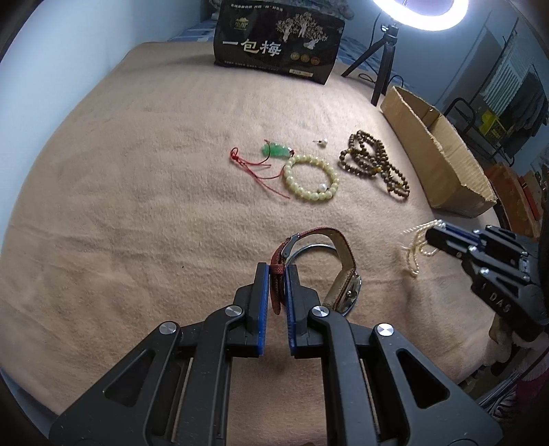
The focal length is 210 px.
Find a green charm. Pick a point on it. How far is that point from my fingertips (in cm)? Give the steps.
Where the fingertips would meet: pixel (275, 271), depth ~ 13.1 cm
Green charm: pixel (281, 151), depth ~ 22.8 cm
Ahead = object depth - fingertip depth = 22.8 - 13.1 = 9.7 cm
Right of the fingertips ~ 0.7 cm
Down from the fingertips ~ -10.8 cm
Distance = sqrt(ahead**2 + right**2 + down**2) = sqrt(9.7**2 + 0.7**2 + (-10.8)**2) = 14.5 cm
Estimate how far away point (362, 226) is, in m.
0.201
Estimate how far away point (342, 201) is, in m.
0.212
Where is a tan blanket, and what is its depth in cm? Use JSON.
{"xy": [136, 226], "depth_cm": 15.5}
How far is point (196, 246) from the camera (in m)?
0.161
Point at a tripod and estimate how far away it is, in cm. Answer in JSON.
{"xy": [384, 78], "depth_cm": 34.3}
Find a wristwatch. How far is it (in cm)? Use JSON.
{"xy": [343, 291], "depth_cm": 12.4}
